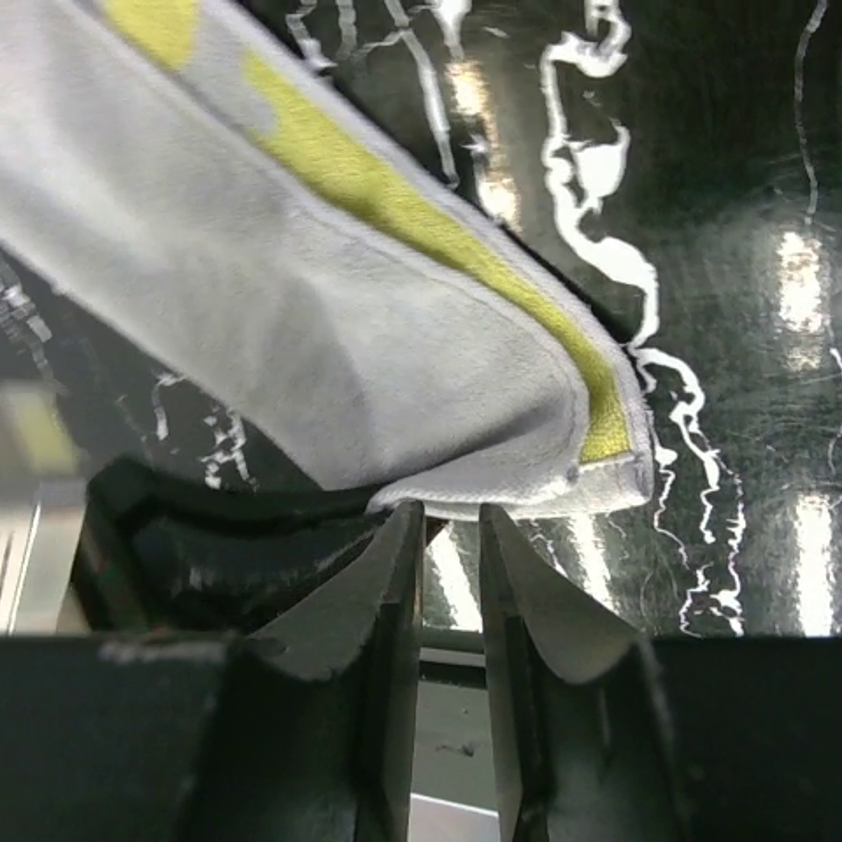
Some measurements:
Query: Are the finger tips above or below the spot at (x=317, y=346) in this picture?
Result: below
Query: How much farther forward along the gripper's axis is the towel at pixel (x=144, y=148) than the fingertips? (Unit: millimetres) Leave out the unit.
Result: 144
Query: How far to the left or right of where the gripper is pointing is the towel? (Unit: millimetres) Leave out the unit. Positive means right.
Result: -105
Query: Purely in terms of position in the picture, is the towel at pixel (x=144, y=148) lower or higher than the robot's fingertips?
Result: higher
